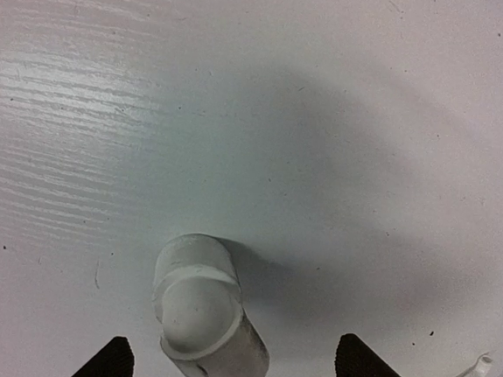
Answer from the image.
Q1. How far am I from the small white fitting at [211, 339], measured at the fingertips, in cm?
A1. 1.2 centimeters.

